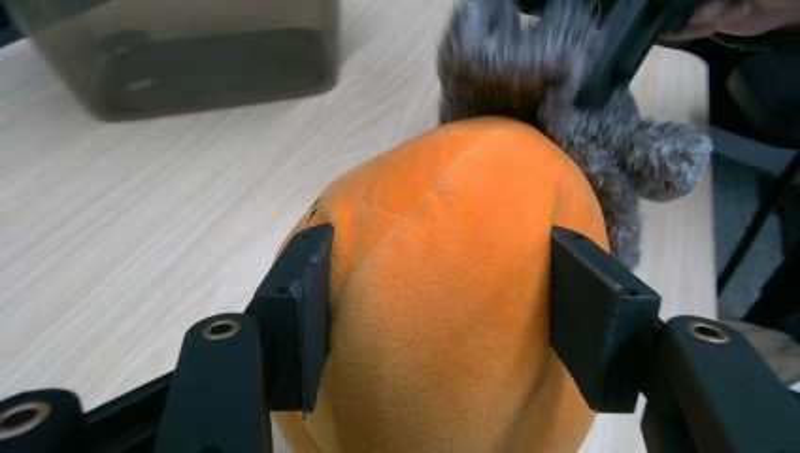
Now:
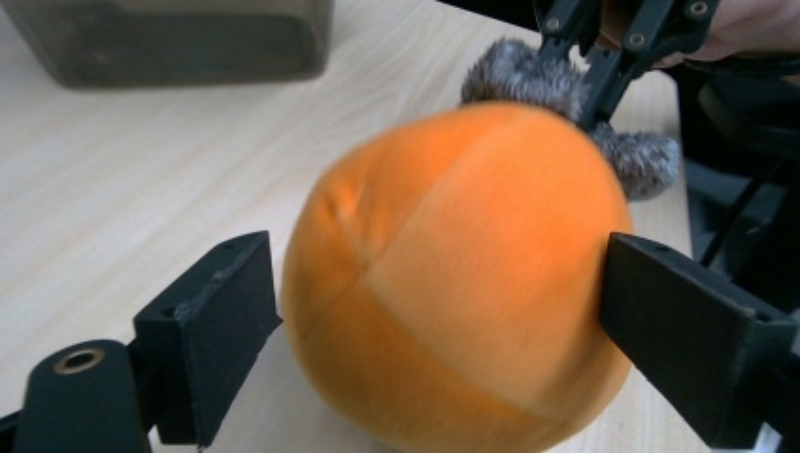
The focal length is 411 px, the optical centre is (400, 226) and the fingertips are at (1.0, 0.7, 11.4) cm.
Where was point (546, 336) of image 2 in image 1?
[493, 379]
